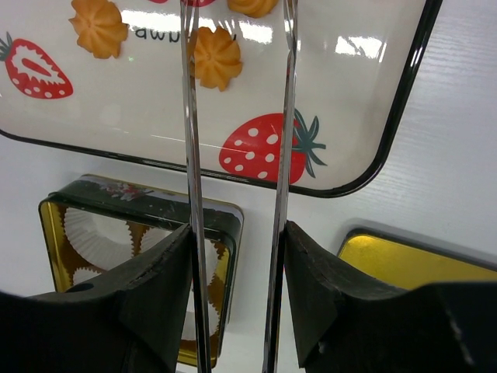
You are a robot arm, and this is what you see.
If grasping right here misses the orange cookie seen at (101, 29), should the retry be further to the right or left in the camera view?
left

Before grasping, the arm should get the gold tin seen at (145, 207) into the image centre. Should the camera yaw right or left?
left

